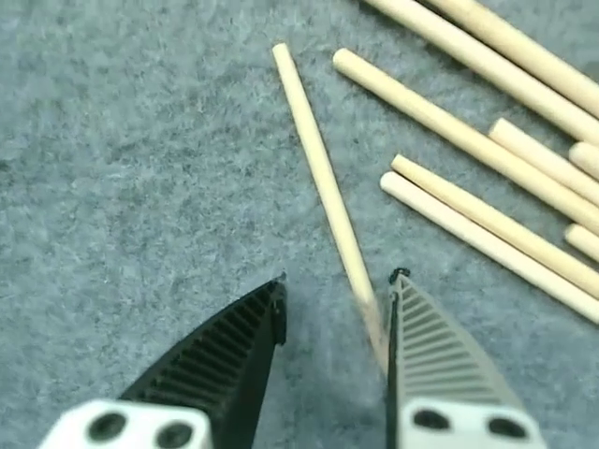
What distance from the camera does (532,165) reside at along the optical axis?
0.358ft

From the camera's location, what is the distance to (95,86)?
0.419 feet

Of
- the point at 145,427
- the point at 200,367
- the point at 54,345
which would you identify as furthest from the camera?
the point at 54,345

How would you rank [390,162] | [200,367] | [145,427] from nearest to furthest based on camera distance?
[145,427] < [200,367] < [390,162]

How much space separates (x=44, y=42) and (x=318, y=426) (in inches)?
5.78

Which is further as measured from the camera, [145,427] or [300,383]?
[300,383]

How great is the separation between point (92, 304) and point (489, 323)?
0.126m

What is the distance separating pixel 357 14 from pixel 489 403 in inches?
3.83

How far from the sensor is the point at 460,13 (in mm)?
106

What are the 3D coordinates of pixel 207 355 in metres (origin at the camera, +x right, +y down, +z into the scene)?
(-0.021, 0.030, 0.096)

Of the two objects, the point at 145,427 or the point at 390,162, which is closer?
the point at 145,427

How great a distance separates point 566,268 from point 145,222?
0.397 feet

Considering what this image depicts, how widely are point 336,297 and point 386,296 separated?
15mm

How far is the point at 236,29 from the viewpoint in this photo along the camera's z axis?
0.118 meters

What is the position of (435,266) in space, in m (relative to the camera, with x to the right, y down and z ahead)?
(0.039, 0.012, 0.122)

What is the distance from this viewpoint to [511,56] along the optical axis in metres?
0.107

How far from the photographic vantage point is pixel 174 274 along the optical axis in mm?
135

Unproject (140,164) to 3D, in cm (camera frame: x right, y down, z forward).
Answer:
(-4.9, -1.8, 13.0)

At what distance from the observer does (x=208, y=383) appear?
0.291 ft

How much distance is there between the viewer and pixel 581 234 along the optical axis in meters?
0.109

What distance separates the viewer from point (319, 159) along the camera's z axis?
0.391ft

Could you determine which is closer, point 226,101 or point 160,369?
point 160,369

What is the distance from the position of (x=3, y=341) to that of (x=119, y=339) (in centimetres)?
4.6
